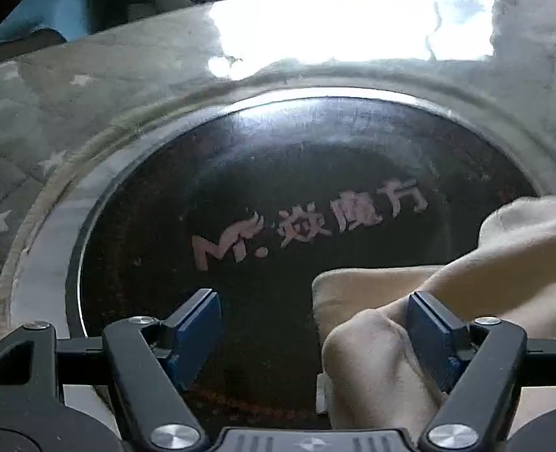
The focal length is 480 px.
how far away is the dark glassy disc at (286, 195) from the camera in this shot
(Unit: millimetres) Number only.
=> 233
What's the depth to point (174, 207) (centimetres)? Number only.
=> 23.7
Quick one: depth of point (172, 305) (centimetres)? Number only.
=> 19.5
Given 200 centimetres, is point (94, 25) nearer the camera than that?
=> yes
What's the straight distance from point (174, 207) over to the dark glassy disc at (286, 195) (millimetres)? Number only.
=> 57
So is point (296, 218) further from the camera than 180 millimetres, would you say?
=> yes
